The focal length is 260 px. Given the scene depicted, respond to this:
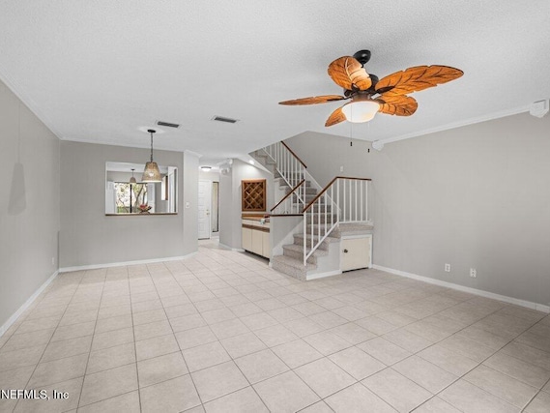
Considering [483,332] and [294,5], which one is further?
[483,332]

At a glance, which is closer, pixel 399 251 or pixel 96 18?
pixel 96 18

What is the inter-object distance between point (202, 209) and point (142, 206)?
324 centimetres

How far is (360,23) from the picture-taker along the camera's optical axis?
175cm

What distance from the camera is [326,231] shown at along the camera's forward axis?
16.0ft

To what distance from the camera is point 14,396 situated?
5.64 feet

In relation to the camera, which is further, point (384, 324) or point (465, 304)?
point (465, 304)

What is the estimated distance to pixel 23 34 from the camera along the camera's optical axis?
1.85 meters

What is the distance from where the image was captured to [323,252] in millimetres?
4649

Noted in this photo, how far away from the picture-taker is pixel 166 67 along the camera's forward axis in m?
2.32

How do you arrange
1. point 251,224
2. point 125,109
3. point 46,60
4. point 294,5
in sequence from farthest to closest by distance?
point 251,224, point 125,109, point 46,60, point 294,5

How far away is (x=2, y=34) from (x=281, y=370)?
322cm

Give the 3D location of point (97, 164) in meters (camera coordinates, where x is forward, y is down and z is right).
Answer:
(5.13, -0.83, -3.54)

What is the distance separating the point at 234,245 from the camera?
7.21 meters

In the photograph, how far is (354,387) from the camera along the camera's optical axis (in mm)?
1855

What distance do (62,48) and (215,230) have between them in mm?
8159

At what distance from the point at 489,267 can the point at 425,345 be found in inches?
81.9

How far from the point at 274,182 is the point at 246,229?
4.75 ft

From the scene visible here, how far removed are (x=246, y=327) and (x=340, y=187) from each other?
4130mm

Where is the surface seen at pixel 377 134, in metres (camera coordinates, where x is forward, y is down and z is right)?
(4.73, -1.28, 1.82)

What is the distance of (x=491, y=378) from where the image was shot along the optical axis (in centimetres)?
199

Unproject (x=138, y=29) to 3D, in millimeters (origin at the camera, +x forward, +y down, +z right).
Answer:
(1799, -1228, -949)

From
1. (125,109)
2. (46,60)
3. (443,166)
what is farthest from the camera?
(443,166)
